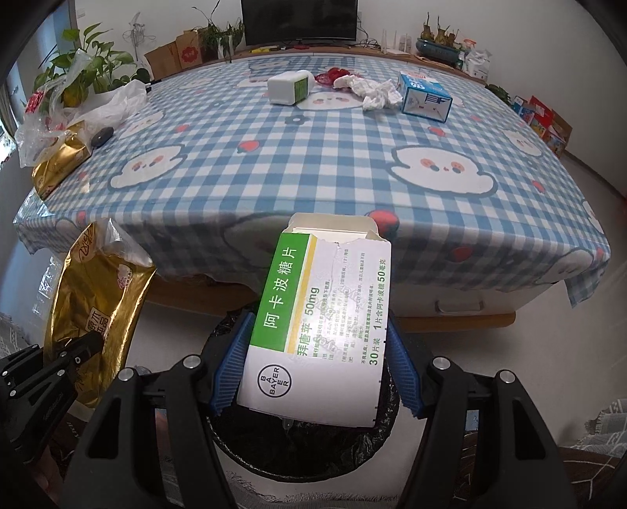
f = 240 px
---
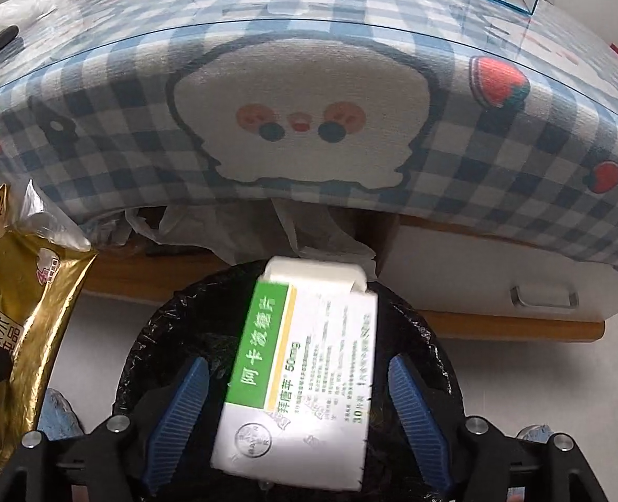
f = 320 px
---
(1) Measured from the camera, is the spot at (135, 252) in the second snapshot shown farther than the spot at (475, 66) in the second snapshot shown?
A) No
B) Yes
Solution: B
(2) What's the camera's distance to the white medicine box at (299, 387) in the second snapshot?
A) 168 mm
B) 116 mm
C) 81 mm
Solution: B
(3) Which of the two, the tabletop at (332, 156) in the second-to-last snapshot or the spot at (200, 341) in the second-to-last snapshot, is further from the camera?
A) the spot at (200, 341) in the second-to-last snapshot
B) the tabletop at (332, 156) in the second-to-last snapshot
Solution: A
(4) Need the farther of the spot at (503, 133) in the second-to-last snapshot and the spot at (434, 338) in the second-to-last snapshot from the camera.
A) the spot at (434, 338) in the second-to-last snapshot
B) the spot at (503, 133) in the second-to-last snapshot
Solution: A
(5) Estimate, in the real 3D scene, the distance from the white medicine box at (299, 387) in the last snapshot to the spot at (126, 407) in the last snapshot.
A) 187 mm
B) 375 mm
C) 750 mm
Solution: A
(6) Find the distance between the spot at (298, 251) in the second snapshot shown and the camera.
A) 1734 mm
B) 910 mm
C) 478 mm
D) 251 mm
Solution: D
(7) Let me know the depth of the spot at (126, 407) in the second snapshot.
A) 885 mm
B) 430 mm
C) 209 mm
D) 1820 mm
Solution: C
